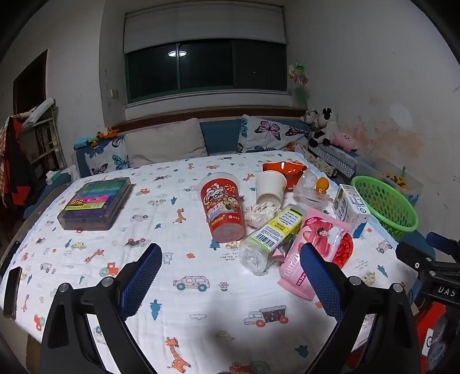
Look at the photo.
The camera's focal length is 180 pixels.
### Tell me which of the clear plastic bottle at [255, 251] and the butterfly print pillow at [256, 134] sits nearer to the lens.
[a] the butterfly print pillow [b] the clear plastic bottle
b

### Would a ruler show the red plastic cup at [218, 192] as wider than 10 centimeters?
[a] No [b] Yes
a

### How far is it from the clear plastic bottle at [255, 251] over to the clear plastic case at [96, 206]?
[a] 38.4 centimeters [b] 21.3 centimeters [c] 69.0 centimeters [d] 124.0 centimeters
a

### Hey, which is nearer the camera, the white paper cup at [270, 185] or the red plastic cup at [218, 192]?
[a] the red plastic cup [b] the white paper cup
a

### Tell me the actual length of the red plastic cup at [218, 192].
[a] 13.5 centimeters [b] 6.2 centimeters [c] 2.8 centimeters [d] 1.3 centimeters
a

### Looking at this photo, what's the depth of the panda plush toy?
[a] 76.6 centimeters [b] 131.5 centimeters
b

